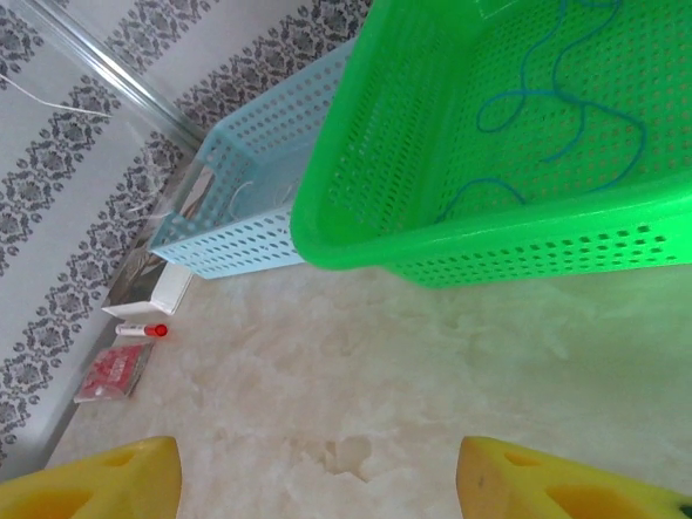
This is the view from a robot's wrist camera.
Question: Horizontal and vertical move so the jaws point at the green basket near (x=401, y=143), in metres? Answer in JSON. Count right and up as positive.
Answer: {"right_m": 0.069, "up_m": 0.014}

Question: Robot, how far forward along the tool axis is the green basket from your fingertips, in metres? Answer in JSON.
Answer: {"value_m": 0.316}

